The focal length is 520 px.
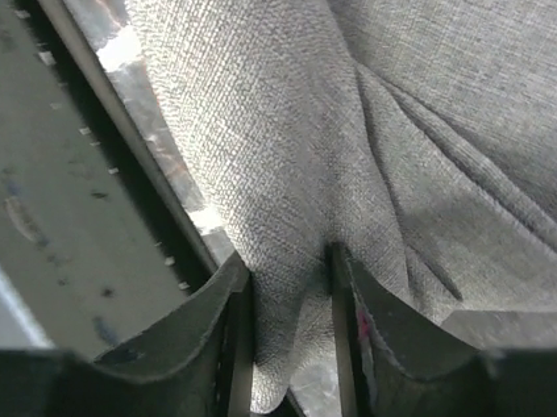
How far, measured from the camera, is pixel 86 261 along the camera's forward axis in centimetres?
23.4

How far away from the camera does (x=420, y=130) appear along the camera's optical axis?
0.443 feet

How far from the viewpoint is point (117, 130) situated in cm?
19.6

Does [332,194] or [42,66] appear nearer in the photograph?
[332,194]

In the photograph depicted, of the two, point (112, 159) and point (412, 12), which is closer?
point (412, 12)

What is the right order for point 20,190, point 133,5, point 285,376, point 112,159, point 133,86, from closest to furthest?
point 133,5 → point 285,376 → point 133,86 → point 112,159 → point 20,190

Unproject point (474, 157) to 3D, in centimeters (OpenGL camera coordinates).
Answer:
(5.2, 1.4, -13.3)

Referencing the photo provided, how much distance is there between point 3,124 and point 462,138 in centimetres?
18.5

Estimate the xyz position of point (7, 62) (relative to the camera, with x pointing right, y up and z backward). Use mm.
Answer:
(-106, 57, -202)

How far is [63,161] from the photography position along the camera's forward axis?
0.694ft

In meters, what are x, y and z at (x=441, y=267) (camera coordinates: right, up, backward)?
(0.048, -0.017, -0.149)

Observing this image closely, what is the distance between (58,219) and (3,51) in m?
0.072

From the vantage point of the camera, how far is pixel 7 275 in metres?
0.270

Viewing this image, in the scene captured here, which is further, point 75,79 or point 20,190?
point 20,190

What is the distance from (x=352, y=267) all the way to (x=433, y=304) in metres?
0.044

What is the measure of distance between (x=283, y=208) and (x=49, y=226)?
15.0 cm

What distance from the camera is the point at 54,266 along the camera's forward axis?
9.68 inches

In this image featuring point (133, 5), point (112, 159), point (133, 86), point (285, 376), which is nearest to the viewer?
point (133, 5)

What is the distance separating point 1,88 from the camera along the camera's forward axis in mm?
209

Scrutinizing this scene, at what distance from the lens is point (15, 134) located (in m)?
0.217

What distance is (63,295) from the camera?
254 mm

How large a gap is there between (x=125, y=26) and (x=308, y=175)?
0.087 meters
